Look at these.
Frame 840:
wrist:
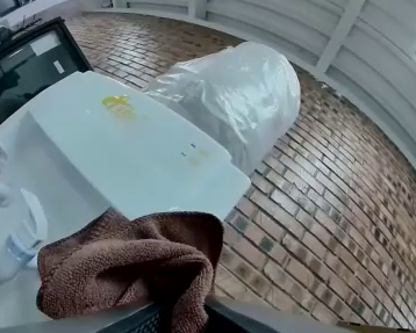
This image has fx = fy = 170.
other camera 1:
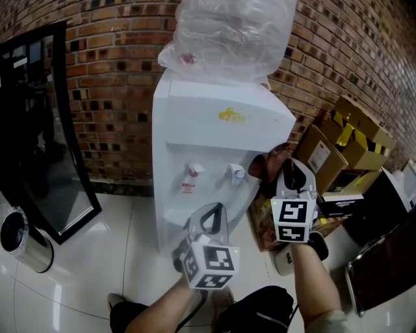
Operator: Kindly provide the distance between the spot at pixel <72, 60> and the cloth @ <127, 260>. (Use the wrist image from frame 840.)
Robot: approximately 84.4 centimetres
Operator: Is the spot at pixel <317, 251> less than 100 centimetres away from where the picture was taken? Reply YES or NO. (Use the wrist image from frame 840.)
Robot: YES
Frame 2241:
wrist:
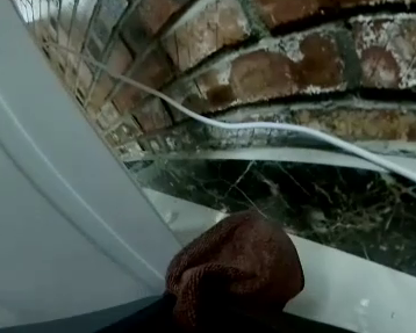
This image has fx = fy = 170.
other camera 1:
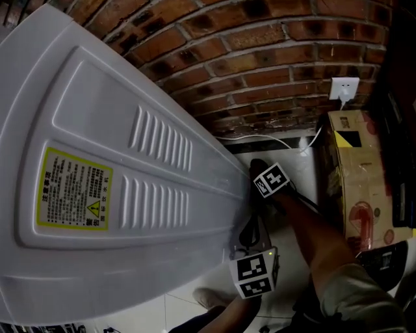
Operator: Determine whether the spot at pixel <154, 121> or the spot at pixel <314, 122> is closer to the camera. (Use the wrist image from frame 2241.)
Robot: the spot at pixel <314, 122>
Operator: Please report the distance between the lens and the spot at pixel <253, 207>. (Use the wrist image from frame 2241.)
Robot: approximately 24.8 centimetres
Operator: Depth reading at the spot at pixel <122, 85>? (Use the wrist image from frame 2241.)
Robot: approximately 30.4 centimetres
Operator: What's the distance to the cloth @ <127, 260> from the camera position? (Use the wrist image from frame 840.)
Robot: approximately 8.5 centimetres
